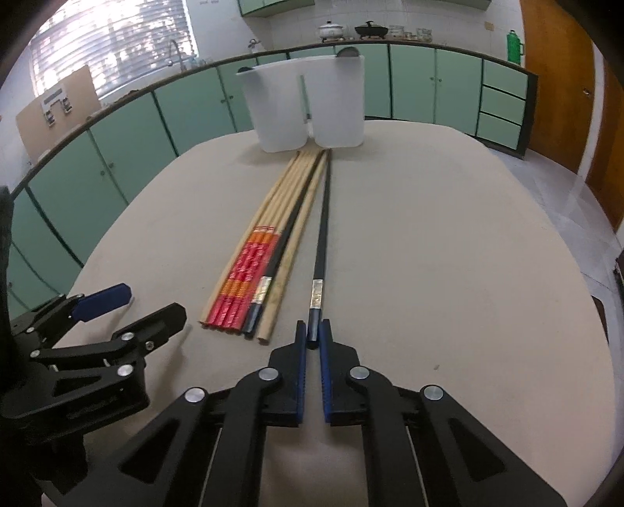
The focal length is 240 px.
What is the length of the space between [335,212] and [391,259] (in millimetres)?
66

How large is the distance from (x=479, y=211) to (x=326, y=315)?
0.541 ft

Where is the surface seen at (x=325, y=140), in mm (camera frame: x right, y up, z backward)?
(17, 160, -277)

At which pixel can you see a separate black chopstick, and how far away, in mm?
[322,241], 168 mm

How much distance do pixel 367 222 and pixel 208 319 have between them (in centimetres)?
13.3

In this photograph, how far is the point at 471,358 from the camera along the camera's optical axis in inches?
3.96

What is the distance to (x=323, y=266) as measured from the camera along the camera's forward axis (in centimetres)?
15.5

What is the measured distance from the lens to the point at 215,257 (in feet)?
0.587

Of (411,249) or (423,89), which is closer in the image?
(411,249)

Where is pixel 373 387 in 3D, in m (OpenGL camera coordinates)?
(0.020, -0.039, -0.069)

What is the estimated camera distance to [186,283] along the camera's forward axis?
166mm

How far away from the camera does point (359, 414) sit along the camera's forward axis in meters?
0.063

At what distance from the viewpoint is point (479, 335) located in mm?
108

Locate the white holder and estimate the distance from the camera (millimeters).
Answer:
[335, 104], 231 millimeters

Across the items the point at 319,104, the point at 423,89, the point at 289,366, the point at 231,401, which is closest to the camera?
the point at 231,401

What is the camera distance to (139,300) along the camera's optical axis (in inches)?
6.37

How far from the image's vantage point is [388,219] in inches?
7.04

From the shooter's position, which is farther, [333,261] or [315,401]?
[333,261]

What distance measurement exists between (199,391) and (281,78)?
0.949 feet
